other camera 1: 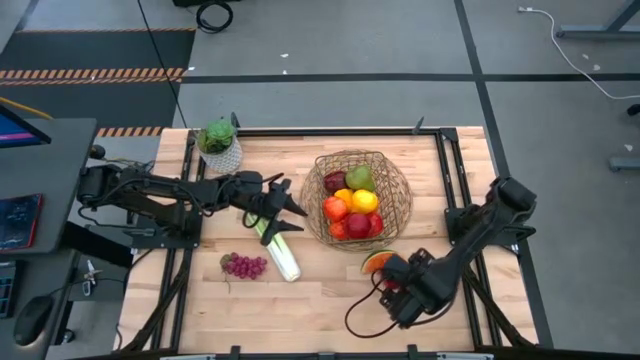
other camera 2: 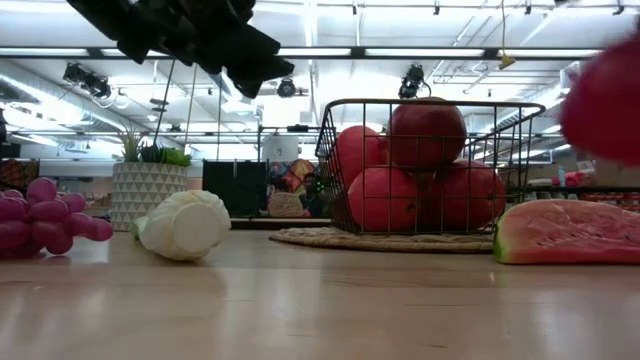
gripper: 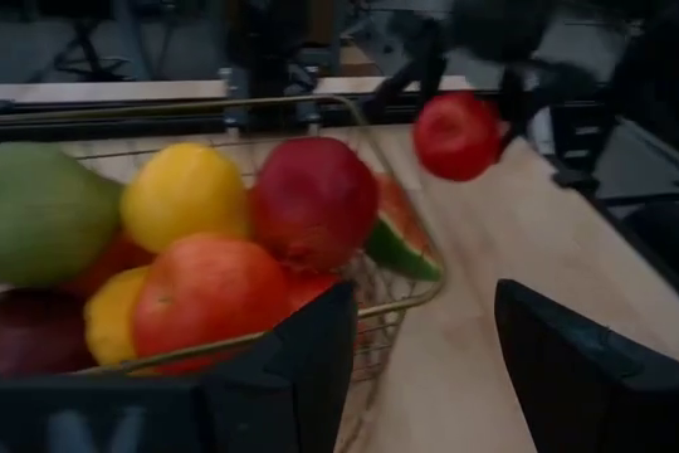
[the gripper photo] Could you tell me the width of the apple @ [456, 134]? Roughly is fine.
0.08m

